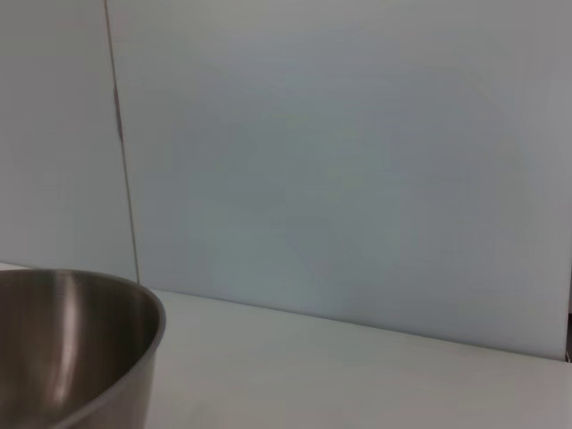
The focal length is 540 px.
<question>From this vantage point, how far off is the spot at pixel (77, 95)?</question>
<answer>20.8 inches</answer>
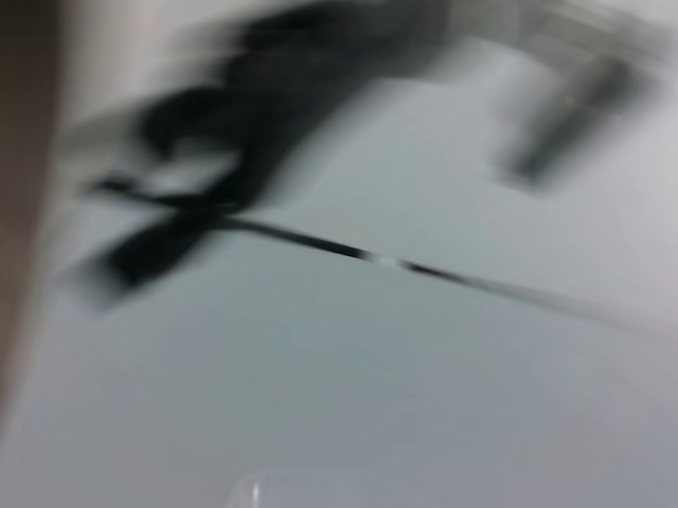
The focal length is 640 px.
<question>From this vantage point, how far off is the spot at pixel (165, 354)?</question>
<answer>19.6 inches</answer>
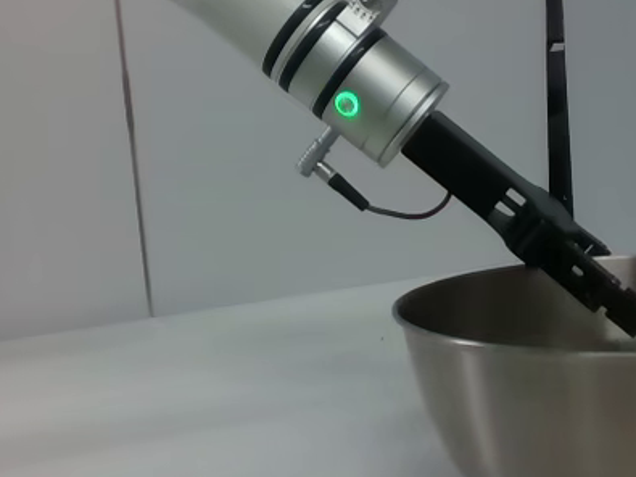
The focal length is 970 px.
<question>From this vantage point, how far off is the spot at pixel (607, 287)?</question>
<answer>20.5 inches</answer>
